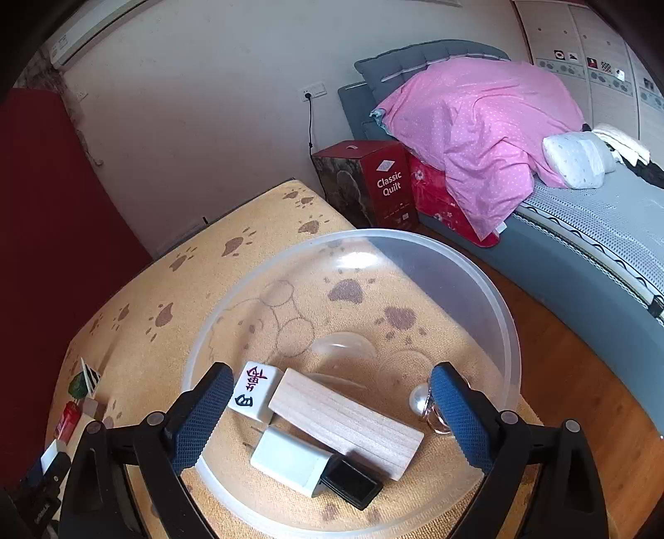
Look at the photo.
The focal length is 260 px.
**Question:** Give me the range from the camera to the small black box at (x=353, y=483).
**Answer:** 9.8 centimetres

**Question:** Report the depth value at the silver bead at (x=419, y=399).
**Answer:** 12.1 centimetres

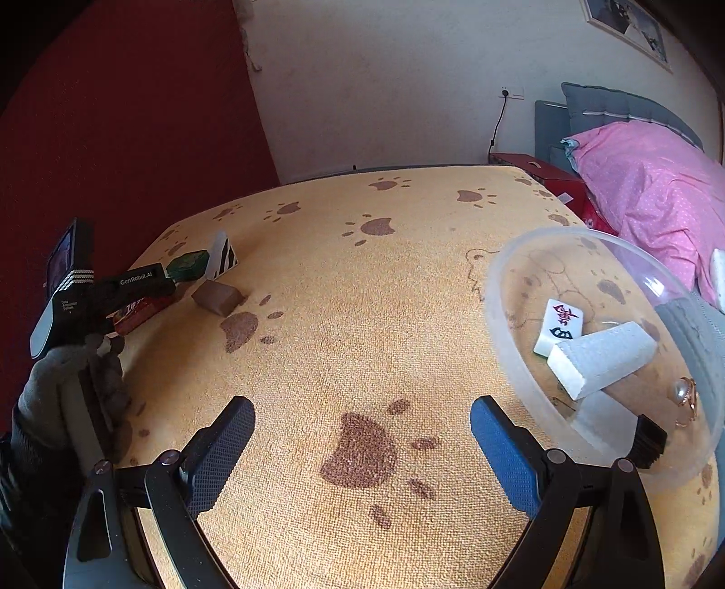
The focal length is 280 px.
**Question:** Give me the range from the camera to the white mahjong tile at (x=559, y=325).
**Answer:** 14.4 centimetres

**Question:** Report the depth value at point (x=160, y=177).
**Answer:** 52.1 centimetres

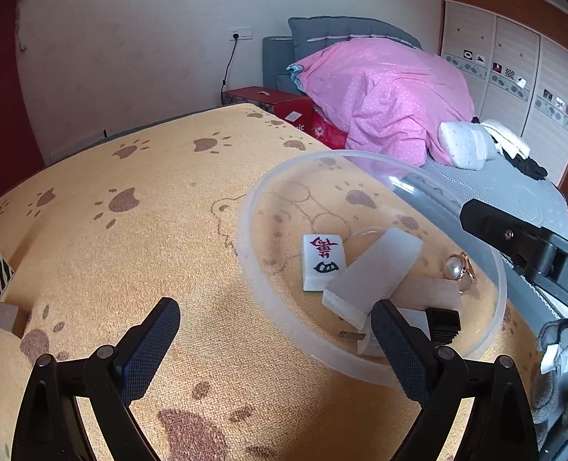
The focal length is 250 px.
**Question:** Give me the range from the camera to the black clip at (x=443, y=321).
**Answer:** 12.6 centimetres

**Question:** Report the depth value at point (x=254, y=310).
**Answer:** 15.5 centimetres

